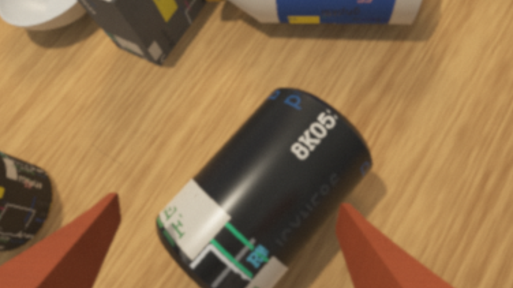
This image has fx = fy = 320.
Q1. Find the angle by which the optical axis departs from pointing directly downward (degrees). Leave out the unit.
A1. 24

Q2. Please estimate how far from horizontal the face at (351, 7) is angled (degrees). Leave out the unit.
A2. 84

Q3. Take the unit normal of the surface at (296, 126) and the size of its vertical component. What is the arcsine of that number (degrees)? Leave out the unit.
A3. 89

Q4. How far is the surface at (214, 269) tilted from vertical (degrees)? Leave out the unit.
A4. 65

